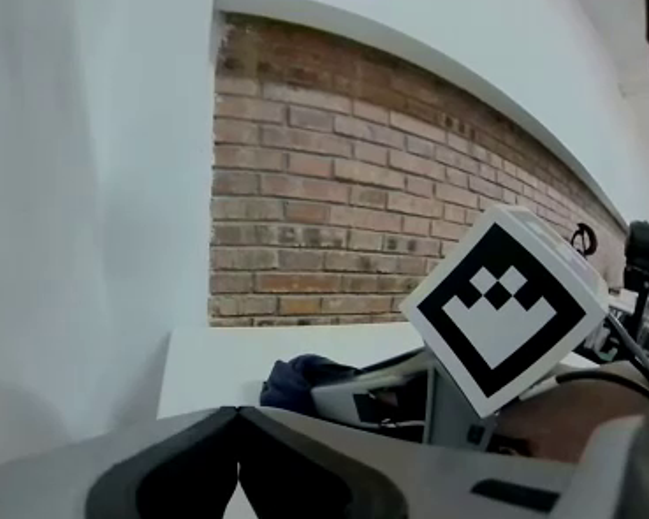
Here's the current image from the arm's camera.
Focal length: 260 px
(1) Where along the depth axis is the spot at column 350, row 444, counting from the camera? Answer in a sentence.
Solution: The spot at column 350, row 444 appears at a camera distance of 7.4cm.
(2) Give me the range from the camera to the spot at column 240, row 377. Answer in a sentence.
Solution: Along the camera's viewing axis, the spot at column 240, row 377 is 28.7cm out.
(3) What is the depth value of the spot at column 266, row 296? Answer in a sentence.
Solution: In camera coordinates, the spot at column 266, row 296 has a depth of 66.1cm.
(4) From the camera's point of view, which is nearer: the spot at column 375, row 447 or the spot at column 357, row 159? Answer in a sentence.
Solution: Looking at the spot at column 375, row 447 and the spot at column 357, row 159, what sits nearer the lens is the spot at column 375, row 447.
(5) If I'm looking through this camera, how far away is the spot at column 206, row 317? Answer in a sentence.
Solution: The spot at column 206, row 317 has a depth from the camera of 59.4cm.
